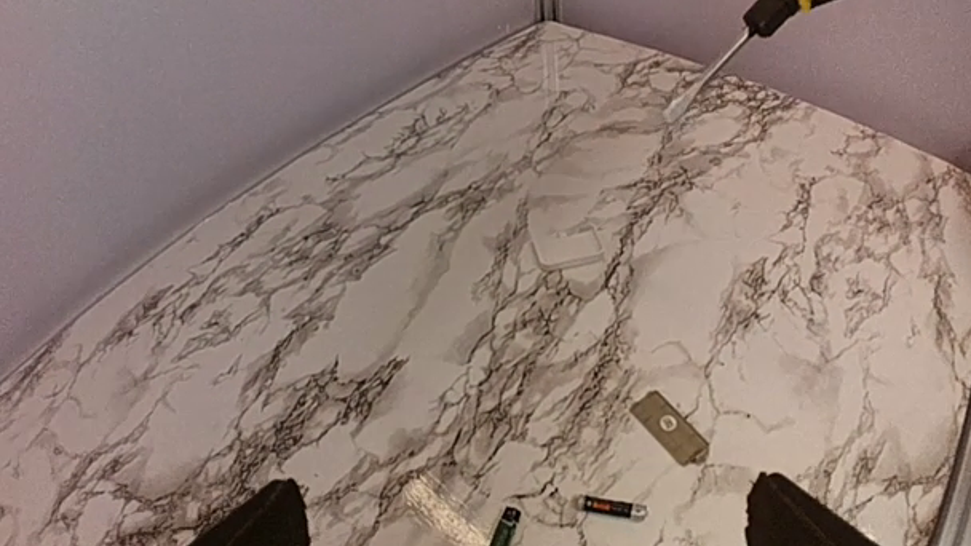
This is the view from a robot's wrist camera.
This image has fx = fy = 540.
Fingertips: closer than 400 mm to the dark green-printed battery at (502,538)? Yes.
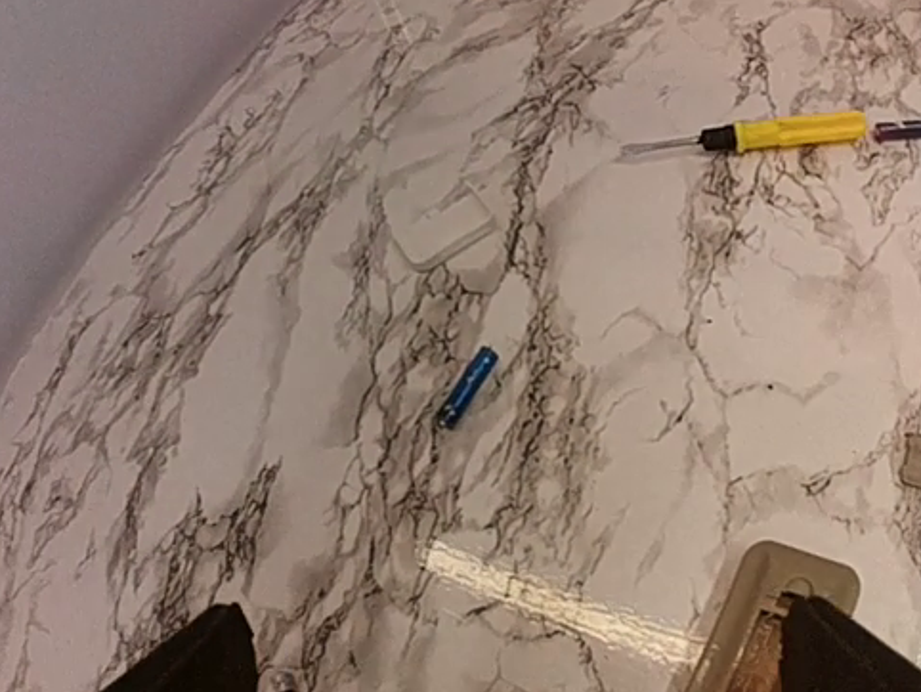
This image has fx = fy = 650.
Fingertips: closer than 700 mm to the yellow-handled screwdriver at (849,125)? Yes.
